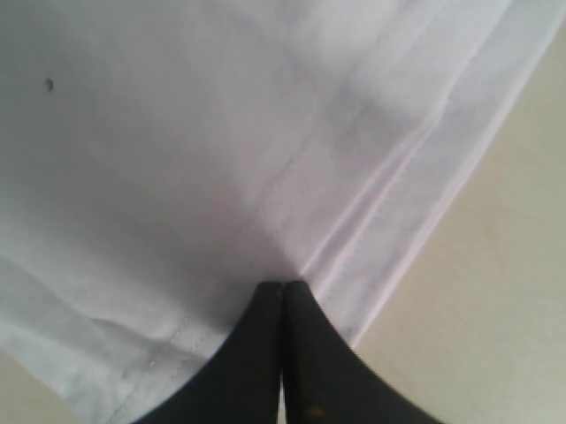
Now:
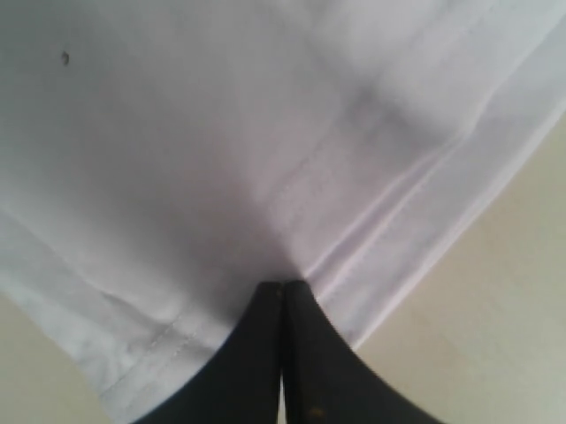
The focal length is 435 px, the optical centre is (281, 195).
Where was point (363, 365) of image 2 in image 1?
on the gripper
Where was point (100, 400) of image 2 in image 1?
out of view
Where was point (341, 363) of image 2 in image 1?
on the gripper
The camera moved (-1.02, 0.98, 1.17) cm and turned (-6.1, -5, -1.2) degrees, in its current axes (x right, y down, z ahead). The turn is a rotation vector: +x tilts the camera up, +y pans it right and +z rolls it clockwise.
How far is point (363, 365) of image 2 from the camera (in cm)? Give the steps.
Match in image 1: it moves with the camera, so can't triangulate
Depth ≈ 7.8 cm
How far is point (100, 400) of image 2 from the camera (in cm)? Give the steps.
Match in image 1: out of view, so can't triangulate
Depth ≈ 13.3 cm
